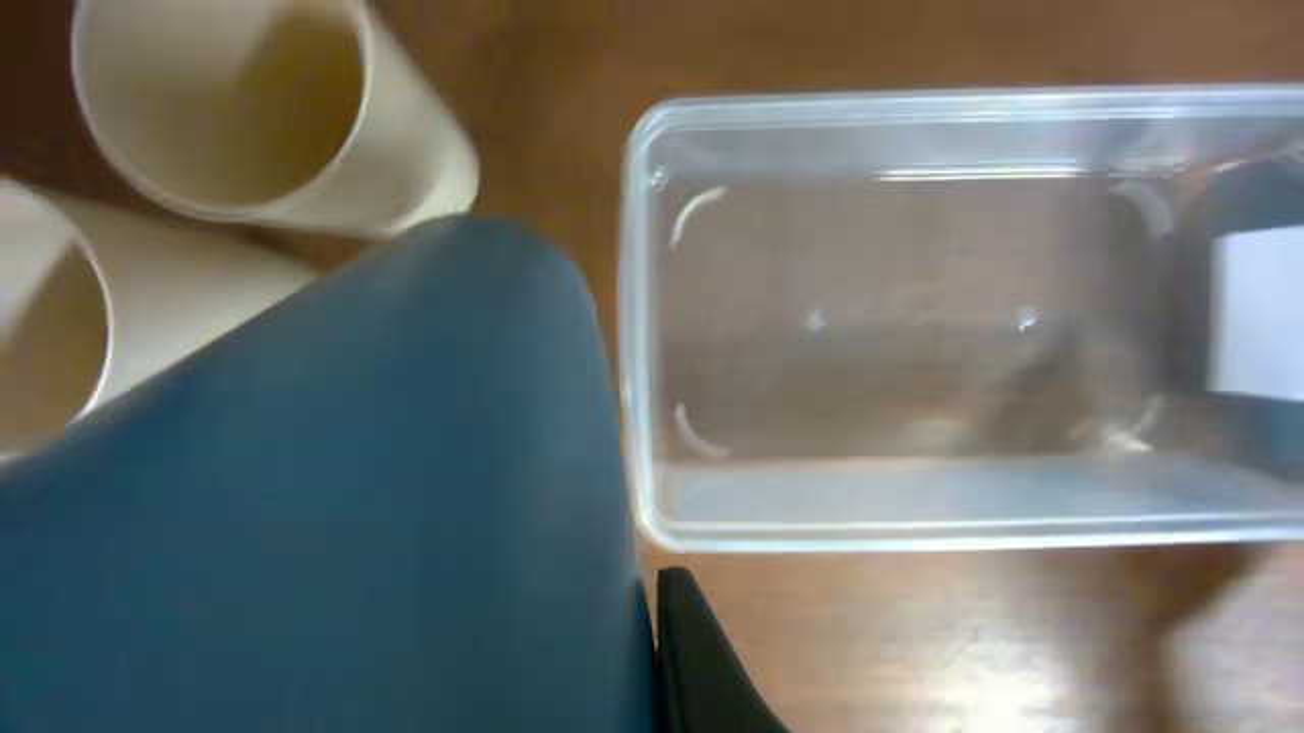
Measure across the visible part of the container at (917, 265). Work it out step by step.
Physical size ≈ 19.0 cm
Opposite edges: (959, 93), (967, 549)
Apparent size = sqrt((967 - 959)^2 + (549 - 93)^2) = 456 px
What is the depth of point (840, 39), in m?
0.35
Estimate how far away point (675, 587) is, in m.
0.08
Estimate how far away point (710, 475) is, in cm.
37.4
